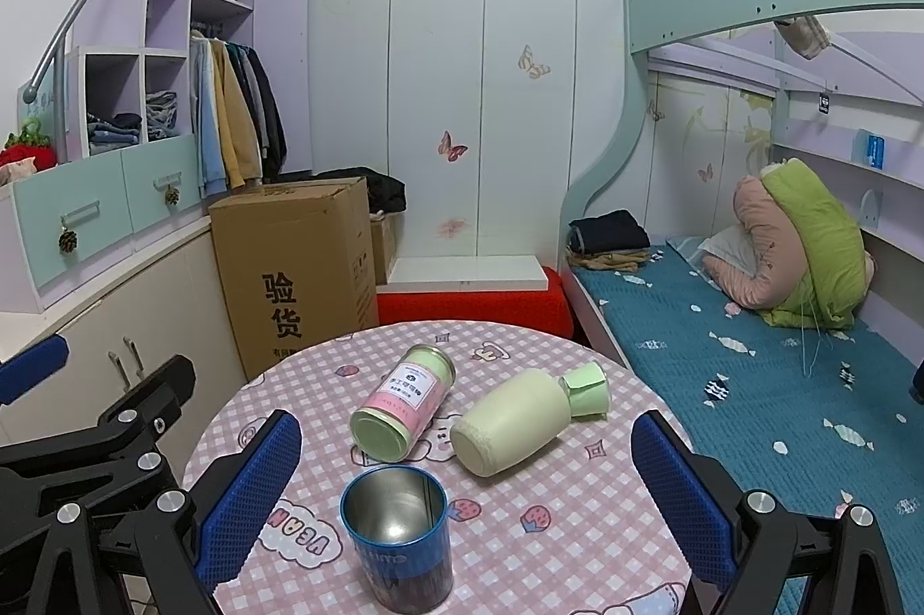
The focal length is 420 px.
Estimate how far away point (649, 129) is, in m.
1.71
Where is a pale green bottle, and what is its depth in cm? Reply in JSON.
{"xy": [527, 419], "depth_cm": 38.7}
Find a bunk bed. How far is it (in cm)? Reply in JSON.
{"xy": [772, 348], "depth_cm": 109.4}
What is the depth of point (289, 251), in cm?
116.7
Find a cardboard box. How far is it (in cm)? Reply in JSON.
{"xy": [293, 273], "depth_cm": 119.9}
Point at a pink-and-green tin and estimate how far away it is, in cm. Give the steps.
Pixel: (405, 402)
Edges: (380, 382), (428, 424)
Size in pixels = √((428 - 380)² + (424 - 382)²) = 64 px
Actual size ≈ 6.7 cm
Depth = focal length × actual size / size in pixels = 420 × 6.7 / 64 = 44.0 cm
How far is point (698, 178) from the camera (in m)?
1.80
